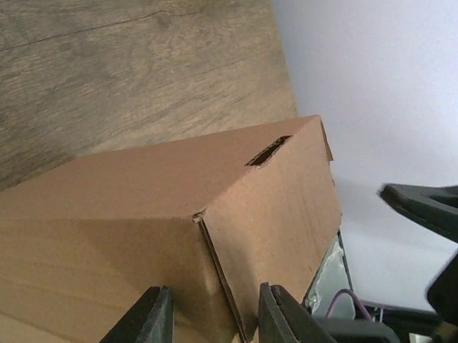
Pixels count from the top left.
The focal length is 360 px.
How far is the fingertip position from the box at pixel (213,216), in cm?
2.6 cm
